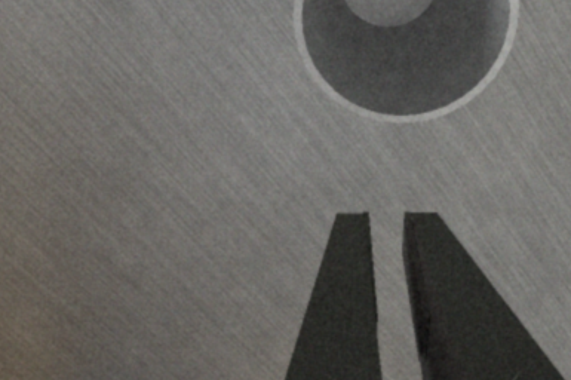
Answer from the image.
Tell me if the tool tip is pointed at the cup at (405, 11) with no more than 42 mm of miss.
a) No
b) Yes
b
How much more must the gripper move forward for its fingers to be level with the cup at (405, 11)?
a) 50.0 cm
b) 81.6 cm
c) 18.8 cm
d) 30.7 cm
c
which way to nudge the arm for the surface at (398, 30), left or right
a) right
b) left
a
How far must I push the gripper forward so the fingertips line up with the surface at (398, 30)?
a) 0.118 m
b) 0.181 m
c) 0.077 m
b
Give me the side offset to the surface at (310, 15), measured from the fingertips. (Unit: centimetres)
2.0 cm left.
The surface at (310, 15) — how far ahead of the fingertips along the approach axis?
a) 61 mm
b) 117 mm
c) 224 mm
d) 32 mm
b
